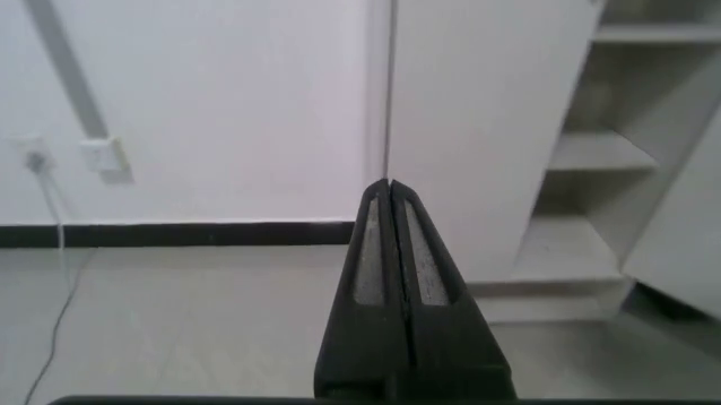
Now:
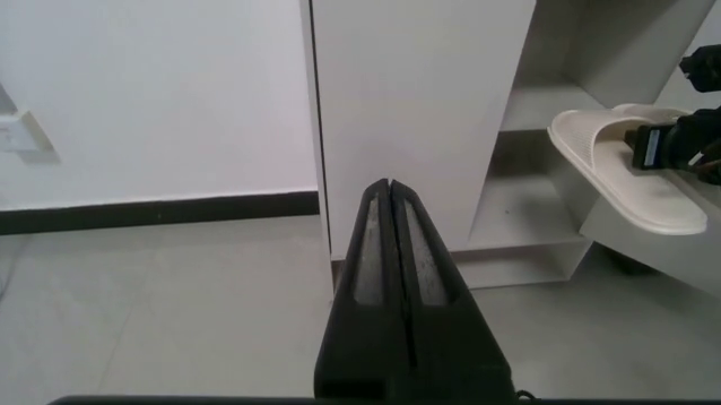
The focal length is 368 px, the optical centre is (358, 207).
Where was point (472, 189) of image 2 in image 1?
[520, 222]
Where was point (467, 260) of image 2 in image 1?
[507, 295]
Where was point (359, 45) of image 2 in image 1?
[432, 88]
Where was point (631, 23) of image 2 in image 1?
[669, 77]
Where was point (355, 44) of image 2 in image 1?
[428, 87]
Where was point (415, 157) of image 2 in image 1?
[470, 189]
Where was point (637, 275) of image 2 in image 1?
[682, 320]
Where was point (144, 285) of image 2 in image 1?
[196, 301]
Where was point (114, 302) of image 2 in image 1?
[169, 315]
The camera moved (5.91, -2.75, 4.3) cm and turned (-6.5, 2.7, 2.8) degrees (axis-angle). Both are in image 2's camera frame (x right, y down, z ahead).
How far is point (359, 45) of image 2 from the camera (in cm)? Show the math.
Match in image 1: (432, 88)
Lens distortion: small
Corrected for the turn = (432, 88) rotated by (6.5, -2.7, -2.8) degrees = (410, 38)
Shift in x = 410 - 359 = 51 px
Pixels from centre = 410 - 358 = 52 px
Depth = (focal length · move right - pixels from centre · move ahead) / shift = (368 · 5.91 - 52 · 4.3) / 51 = (2174.88 - 223.6) / 51 = 1951.28 / 51 = 38.3 cm
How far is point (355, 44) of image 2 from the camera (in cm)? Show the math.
Match in image 1: (428, 87)
Lens distortion: small
Corrected for the turn = (428, 87) rotated by (6.5, -2.7, -2.8) degrees = (406, 37)
Shift in x = 406 - 355 = 51 px
Pixels from centre = 406 - 358 = 48 px
Depth = (focal length · move right - pixels from centre · move ahead) / shift = (368 · 5.91 - 48 · 4.3) / 51 = (2174.88 - 206.4) / 51 = 1968.48 / 51 = 38.6 cm
